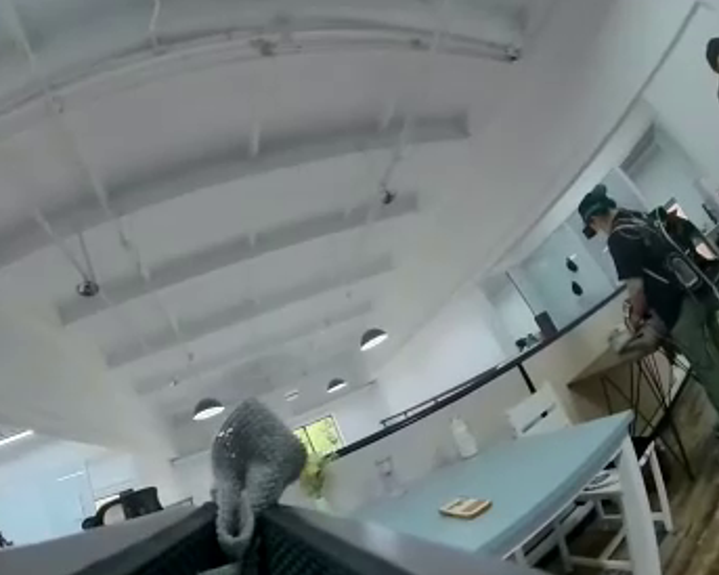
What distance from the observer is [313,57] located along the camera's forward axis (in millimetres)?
2474

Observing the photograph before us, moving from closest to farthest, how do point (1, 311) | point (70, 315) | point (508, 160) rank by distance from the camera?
1. point (1, 311)
2. point (70, 315)
3. point (508, 160)

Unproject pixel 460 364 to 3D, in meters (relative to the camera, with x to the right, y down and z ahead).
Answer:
(1.846, 1.315, 5.804)

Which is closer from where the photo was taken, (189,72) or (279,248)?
(189,72)

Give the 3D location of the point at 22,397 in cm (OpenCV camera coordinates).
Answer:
(-302.1, 92.8, 168.4)

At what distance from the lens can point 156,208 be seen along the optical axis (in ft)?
8.608

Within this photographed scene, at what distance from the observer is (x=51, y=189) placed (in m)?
1.762

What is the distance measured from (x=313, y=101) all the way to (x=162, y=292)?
9.546 ft

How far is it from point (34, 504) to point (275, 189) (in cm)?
642.4

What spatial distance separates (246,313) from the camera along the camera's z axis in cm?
510.2

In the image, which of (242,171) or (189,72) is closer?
(189,72)

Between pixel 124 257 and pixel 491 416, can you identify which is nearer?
pixel 491 416

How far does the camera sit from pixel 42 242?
186.0 cm

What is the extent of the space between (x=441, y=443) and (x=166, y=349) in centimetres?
457.1

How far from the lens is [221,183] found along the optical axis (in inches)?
108.28

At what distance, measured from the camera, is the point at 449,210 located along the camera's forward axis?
514.4 cm

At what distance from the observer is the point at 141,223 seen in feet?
8.922

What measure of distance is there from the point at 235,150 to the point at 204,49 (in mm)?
1105

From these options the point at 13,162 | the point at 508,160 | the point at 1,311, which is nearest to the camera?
the point at 13,162

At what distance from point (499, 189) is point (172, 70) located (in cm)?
395.1

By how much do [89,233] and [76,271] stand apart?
2.084 feet

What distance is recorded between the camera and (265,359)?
22.411 ft

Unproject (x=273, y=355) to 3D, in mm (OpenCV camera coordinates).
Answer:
(-1899, 1537, 6890)
